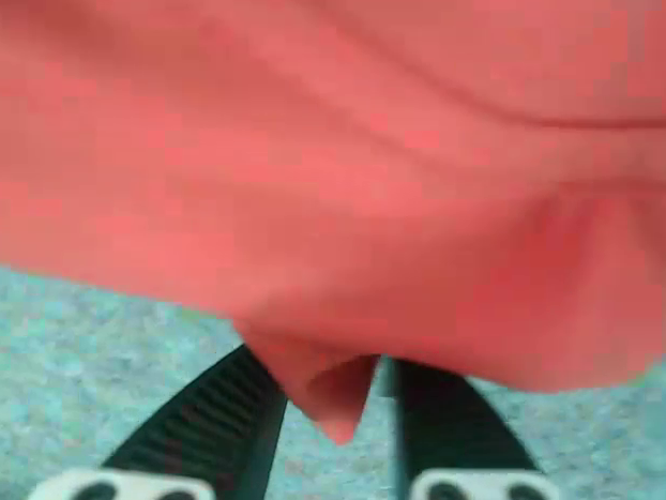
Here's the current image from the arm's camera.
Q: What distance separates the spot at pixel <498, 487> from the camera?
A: 7.7 cm
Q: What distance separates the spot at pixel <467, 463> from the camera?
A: 8.2 cm
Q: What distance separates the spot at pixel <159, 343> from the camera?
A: 13.4 cm
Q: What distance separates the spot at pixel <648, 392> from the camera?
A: 11.8 cm
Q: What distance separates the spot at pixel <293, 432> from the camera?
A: 15.3 cm
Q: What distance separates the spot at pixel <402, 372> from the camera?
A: 11.1 cm
